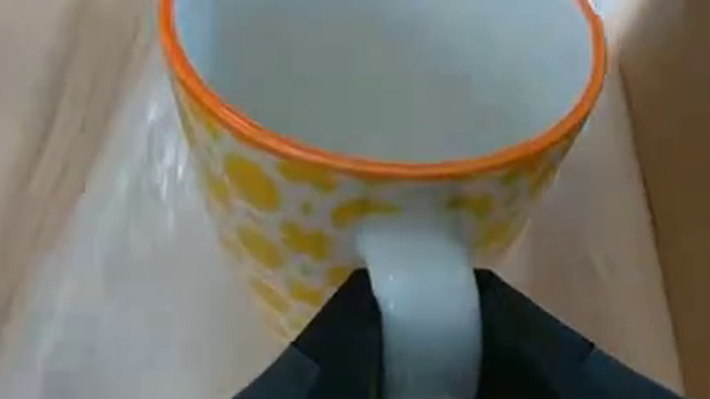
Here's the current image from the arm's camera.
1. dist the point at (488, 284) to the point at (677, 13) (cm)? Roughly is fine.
21 centimeters.
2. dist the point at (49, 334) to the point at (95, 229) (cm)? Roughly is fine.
4 centimeters.
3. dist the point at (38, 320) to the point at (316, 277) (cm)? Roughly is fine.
17 centimeters.
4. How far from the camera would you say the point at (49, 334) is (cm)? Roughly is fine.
23 centimeters.
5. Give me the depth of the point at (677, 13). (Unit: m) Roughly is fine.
0.24 meters.
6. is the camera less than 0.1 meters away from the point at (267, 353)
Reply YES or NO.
NO.
